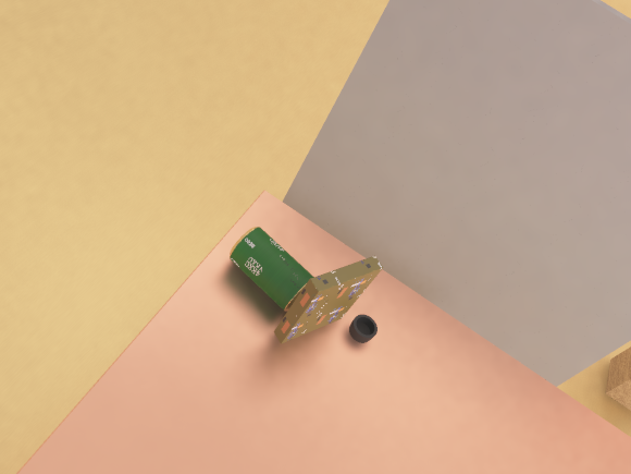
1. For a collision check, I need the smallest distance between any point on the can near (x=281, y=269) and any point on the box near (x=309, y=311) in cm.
Approx. 1.4 cm.
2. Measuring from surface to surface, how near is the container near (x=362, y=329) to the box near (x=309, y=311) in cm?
Approx. 1.5 cm.
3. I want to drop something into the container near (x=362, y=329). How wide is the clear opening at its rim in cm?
Approx. 3.1 cm.
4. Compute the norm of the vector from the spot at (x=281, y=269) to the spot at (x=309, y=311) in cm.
Approx. 8.8 cm.
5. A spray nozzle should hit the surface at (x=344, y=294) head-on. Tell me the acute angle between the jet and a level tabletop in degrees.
Approx. 0°.
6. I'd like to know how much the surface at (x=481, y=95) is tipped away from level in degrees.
Approx. 90°.
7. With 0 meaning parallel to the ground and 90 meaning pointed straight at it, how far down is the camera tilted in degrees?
Approx. 47°.
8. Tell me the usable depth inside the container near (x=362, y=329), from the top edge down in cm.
Approx. 1.5 cm.
